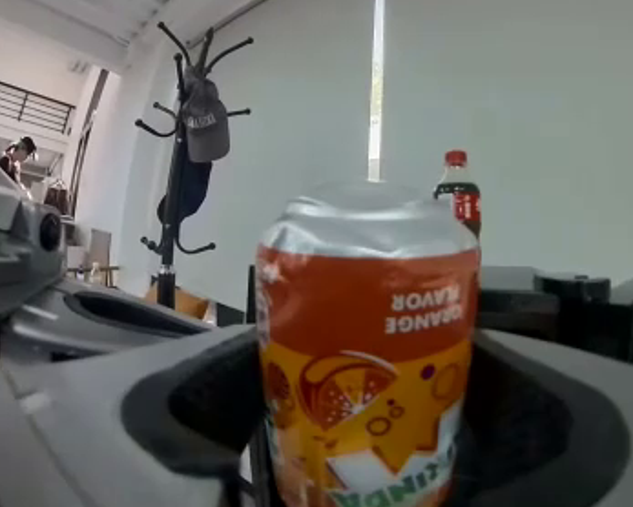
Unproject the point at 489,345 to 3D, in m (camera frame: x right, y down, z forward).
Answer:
(0.046, 0.027, 0.067)

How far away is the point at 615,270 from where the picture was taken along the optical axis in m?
0.479

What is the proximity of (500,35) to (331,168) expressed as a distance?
771 millimetres

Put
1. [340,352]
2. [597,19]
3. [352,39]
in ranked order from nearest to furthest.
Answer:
[340,352]
[597,19]
[352,39]

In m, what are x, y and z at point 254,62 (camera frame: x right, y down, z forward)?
(-0.377, -1.010, 1.277)

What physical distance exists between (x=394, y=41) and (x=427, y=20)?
14.9 centimetres

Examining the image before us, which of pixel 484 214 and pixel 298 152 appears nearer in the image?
pixel 484 214

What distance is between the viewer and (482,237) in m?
0.694

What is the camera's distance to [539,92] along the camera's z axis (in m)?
0.546

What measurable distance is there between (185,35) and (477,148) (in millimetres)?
2352

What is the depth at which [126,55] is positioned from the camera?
221.5cm

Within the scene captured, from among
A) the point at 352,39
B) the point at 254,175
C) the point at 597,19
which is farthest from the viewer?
the point at 254,175

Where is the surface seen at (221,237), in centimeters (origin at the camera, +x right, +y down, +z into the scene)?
(-47.4, -6.8, 138.2)

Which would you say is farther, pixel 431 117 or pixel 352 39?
pixel 352 39

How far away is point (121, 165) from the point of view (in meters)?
1.913

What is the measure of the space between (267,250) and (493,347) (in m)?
0.065

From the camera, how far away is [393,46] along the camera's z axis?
81.4 cm

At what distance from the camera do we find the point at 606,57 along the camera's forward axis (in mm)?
396

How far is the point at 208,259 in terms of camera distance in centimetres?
145.1

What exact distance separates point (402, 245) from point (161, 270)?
0.860m

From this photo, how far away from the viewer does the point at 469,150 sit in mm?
694

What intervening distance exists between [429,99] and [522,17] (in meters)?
0.450

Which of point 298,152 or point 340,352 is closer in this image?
point 340,352
